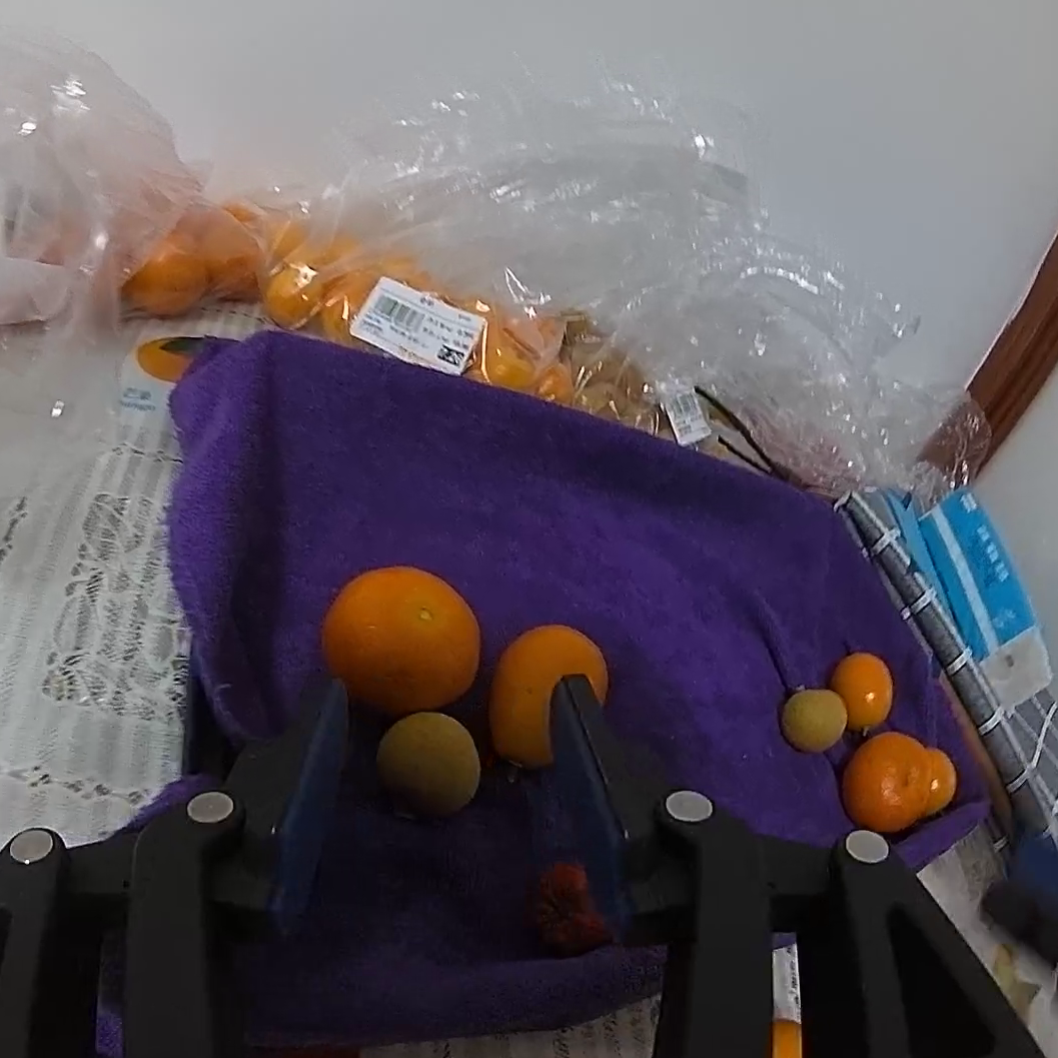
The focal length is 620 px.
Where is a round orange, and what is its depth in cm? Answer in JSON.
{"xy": [399, 636], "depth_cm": 14.6}
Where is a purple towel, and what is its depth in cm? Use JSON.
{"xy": [722, 591], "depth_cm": 26.3}
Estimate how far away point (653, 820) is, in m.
0.07
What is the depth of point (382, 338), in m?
0.28
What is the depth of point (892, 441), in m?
0.47
